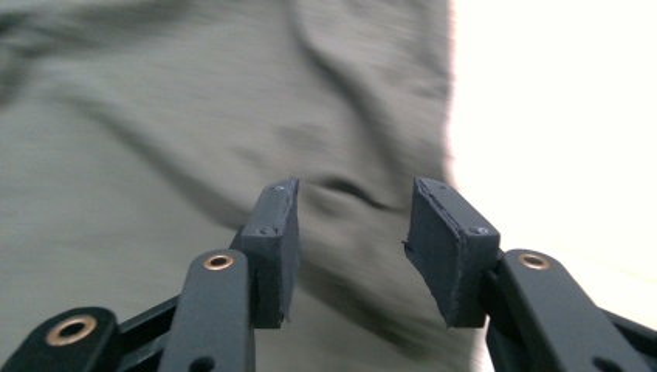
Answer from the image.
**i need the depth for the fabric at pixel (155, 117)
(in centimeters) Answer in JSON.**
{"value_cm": 19}

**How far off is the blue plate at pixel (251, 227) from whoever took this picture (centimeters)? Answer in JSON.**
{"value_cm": null}

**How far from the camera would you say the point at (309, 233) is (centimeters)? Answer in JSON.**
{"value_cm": 15}

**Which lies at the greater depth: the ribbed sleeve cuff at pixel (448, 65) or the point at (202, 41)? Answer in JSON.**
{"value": null}

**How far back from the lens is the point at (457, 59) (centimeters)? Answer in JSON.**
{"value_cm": 22}

